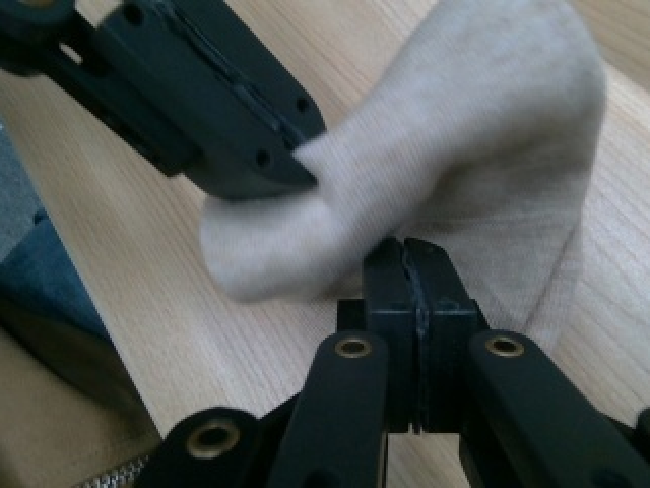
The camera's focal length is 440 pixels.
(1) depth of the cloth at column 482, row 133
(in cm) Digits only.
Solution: 7.2
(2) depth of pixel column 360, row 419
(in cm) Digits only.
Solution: 4.8
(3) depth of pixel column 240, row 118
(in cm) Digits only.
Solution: 7.3
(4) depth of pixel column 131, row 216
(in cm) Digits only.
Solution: 15.6
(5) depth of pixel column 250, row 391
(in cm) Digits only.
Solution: 12.5
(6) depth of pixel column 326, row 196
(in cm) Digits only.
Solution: 7.8
